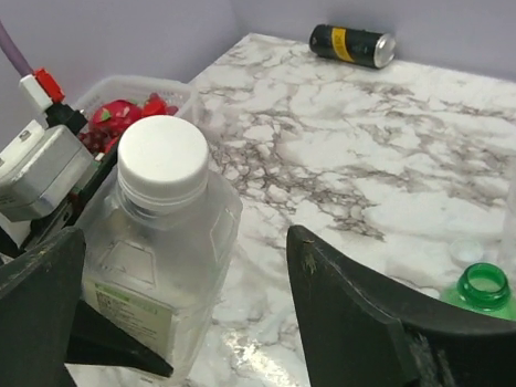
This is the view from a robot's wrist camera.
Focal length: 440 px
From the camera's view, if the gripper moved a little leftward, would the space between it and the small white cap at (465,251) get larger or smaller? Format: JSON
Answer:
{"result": "larger"}
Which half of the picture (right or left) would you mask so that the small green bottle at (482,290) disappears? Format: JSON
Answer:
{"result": "right"}
